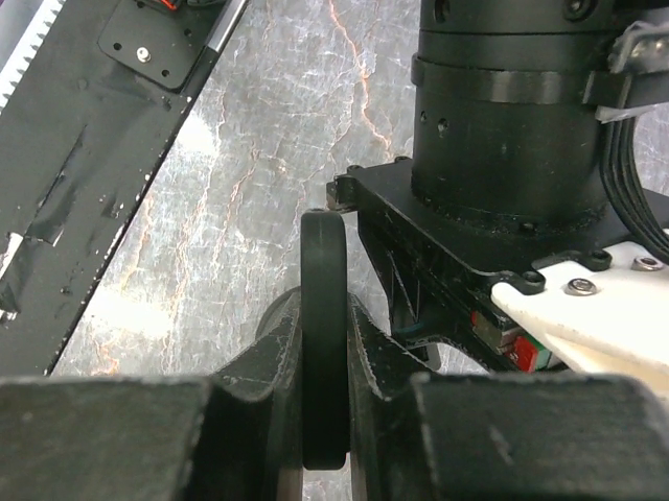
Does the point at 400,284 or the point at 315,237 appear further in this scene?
the point at 400,284

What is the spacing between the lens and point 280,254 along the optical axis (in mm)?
370

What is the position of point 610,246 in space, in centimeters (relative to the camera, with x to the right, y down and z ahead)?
(6.8, -0.1, 9.9)

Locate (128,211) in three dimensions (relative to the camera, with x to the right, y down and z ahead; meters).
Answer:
(-0.169, -0.033, 0.336)

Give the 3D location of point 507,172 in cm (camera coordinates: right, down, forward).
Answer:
(4.2, -1.9, 9.9)

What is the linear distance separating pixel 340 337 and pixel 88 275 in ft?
0.98

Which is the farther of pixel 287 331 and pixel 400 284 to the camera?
pixel 400 284

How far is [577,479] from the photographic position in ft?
0.10

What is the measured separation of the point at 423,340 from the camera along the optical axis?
17.9cm

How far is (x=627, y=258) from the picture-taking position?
0.10 m

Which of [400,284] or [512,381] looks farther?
[400,284]

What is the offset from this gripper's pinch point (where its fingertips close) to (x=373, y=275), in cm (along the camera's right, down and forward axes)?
(4.1, 0.2, 24.3)

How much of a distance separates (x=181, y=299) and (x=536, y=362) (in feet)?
1.02

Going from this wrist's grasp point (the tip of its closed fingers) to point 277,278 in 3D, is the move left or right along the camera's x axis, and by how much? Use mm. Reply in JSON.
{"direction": "left", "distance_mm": 48}

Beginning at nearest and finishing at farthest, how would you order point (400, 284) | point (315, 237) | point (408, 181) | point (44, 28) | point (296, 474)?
1. point (296, 474)
2. point (315, 237)
3. point (408, 181)
4. point (400, 284)
5. point (44, 28)

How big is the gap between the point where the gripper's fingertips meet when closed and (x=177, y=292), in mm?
239

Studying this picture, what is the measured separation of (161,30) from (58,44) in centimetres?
7.9

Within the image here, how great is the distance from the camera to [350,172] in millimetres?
147

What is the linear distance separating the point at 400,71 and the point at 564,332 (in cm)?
37.1

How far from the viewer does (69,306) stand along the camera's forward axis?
32.6cm

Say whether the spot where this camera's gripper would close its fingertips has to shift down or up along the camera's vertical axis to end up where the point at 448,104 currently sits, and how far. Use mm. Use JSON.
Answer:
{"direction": "up", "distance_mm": 57}

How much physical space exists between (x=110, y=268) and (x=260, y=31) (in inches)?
9.58

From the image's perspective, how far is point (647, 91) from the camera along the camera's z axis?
0.09m

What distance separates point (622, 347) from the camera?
0.245ft

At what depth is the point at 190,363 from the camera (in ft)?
1.16

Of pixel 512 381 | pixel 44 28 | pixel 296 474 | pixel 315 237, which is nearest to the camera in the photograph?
pixel 512 381

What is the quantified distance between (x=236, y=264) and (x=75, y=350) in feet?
0.48
